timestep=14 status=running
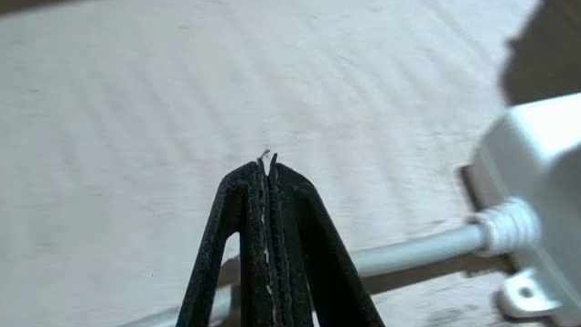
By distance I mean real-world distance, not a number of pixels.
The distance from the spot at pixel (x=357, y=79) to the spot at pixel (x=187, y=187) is 7 centimetres.
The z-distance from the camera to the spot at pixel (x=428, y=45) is 23 centimetres.
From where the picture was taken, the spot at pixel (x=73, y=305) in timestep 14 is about 16 centimetres away.
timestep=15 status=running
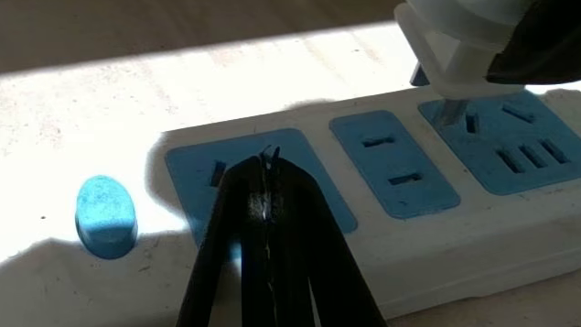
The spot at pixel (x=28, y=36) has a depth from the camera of 19 centimetres.
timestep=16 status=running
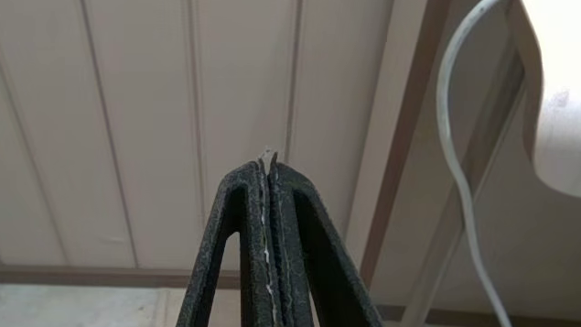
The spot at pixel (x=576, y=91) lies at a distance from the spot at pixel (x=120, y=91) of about 54 centimetres.
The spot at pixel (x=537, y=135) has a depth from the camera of 30 centimetres.
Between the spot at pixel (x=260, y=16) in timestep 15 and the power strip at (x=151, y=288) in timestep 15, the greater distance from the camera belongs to the spot at pixel (x=260, y=16) in timestep 15.
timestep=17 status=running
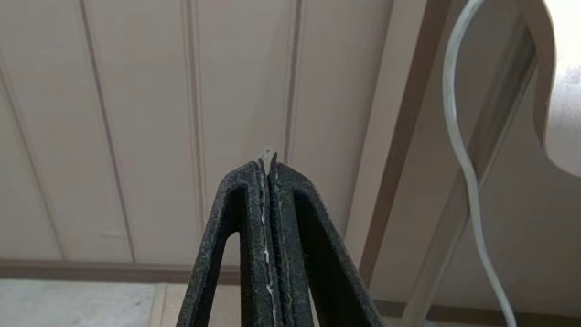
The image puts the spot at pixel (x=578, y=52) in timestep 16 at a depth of 31 centimetres.
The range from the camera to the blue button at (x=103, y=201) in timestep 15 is 11 centimetres.
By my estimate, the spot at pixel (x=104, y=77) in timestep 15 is 18 centimetres from the camera.
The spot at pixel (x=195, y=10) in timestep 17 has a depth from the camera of 65 centimetres.
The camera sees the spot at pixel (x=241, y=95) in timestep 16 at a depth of 73 centimetres.
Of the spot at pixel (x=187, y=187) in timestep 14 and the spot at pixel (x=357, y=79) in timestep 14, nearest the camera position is the spot at pixel (x=187, y=187) in timestep 14.
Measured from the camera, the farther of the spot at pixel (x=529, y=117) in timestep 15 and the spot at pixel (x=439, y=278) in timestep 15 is the spot at pixel (x=529, y=117) in timestep 15.
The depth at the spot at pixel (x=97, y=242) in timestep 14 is 17 centimetres.
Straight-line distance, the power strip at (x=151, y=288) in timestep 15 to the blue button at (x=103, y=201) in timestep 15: 2 centimetres.
